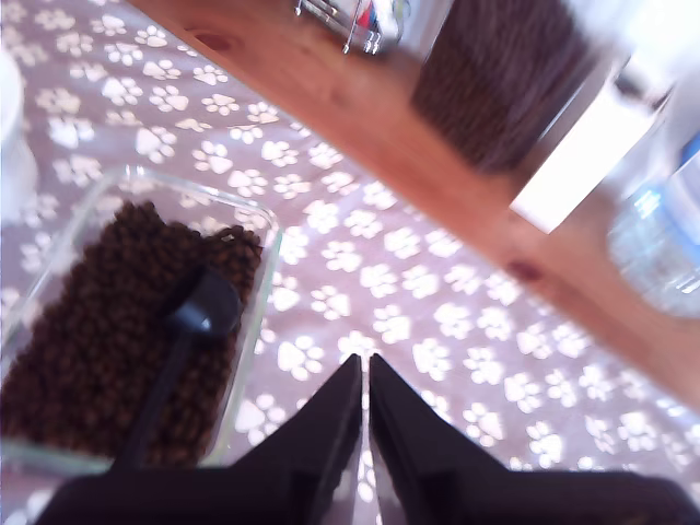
**How much distance separates the camera from pixel (410,465)? Tell me briefly.**
From the lens, pixel (410,465) is about 3.1 inches away.

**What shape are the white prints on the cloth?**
They are shaped like animal paw prints.

**If I'm looking through this camera, how far away is pixel (57,419)? Tell me briefly.**
Looking through the camera, pixel (57,419) is about 9.3 inches away.

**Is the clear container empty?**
No, it isn't.

**I'd like the distance from the camera to the desk at pixel (361,121). Answer in a sentence.**
The estimated depth of the desk at pixel (361,121) from the camera is 21.1 inches.

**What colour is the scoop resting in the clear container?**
Black

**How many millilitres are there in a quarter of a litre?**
A quarter of a litre is 250 millilitres.

